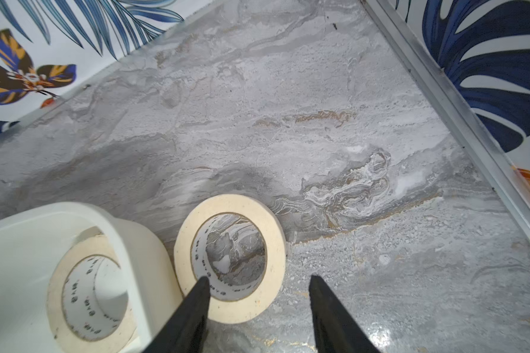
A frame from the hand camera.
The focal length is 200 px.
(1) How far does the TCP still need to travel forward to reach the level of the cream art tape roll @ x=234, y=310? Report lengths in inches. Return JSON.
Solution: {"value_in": 2.1}
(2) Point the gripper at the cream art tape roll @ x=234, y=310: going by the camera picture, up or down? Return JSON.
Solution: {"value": "down"}
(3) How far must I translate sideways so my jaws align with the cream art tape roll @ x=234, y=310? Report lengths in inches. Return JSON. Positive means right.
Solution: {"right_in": -1.1}
